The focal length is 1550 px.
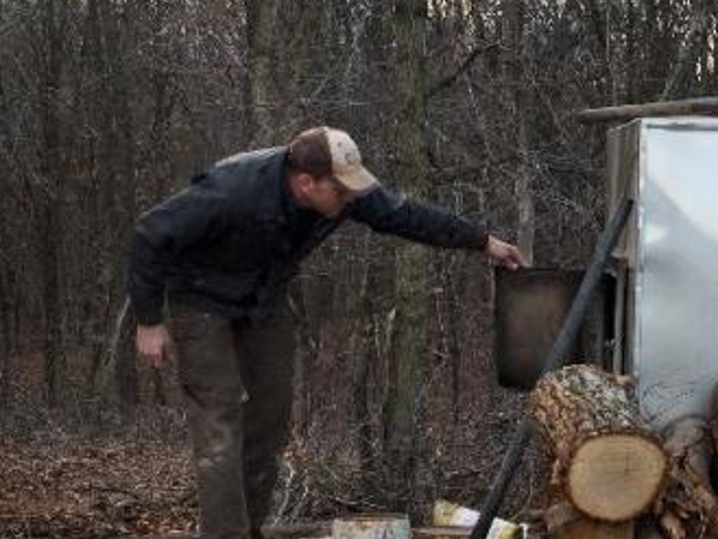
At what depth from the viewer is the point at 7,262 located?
20634 millimetres

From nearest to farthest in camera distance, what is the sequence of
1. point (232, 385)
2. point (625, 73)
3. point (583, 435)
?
point (583, 435) < point (232, 385) < point (625, 73)

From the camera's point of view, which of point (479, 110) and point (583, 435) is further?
point (479, 110)

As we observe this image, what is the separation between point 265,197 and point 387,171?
5790 millimetres

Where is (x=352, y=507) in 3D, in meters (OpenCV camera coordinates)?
(-0.04, 1.54, 10.07)

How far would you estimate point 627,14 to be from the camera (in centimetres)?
1253

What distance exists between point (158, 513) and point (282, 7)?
15.7 feet

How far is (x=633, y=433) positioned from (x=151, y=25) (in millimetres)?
14983

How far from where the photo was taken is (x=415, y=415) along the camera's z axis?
9576 millimetres

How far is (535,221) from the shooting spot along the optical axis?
10674 mm

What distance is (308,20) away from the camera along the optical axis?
46.0 feet

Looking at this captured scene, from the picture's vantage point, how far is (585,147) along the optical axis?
36.8 ft

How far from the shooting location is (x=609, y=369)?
5.32 metres

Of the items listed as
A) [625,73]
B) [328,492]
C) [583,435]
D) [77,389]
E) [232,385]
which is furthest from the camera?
[77,389]

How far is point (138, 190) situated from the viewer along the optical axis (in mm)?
18127

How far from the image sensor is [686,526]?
4228mm

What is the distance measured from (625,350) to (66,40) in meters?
14.5

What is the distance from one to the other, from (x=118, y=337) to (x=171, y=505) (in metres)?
5.61

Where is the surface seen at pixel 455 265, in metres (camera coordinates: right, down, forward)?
(0.75, -0.03, 12.10)

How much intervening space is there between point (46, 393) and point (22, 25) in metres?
4.79

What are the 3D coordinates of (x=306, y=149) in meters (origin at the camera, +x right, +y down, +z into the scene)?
(-0.16, -0.38, 5.02)

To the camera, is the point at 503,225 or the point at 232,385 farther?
the point at 503,225

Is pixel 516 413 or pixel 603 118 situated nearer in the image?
pixel 603 118
